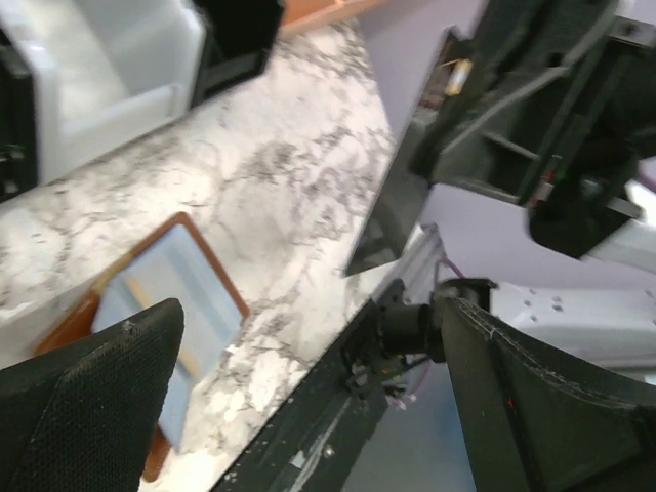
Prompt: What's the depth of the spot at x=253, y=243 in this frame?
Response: 40.4 cm

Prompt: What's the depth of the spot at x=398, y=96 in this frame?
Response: 74.2 cm

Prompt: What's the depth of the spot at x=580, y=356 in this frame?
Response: 45.8 cm

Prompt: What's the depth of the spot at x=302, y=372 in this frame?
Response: 43.2 cm

